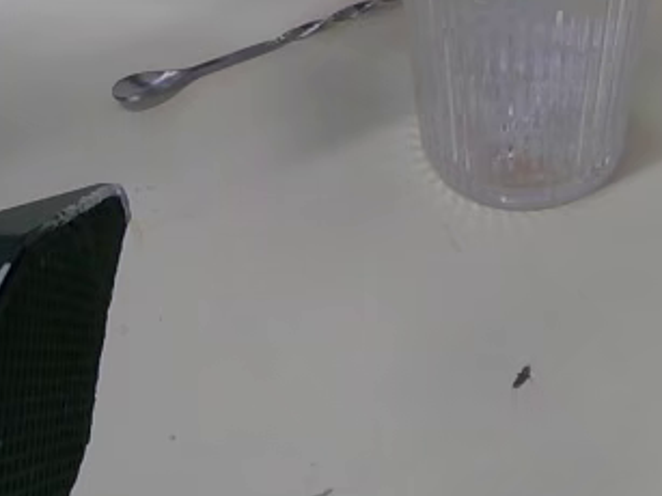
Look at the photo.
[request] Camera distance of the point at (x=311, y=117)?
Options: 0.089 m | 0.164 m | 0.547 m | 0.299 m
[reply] 0.299 m
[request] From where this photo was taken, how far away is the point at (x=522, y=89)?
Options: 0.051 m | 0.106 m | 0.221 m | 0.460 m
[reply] 0.221 m
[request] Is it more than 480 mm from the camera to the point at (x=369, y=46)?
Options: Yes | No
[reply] No
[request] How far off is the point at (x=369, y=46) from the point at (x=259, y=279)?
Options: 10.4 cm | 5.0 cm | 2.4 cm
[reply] 10.4 cm
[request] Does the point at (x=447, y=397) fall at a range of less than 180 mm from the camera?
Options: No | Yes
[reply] No
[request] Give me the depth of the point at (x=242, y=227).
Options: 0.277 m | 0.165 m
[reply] 0.277 m
